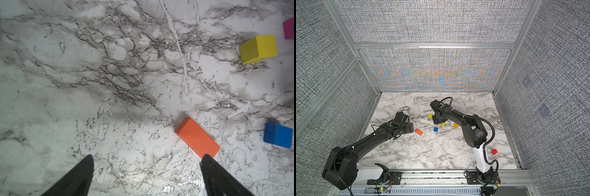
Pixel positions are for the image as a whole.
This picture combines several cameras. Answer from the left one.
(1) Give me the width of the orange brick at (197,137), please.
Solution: Approximately 3.0 centimeters.
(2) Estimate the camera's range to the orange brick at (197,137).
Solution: 16.6 centimeters from the camera.
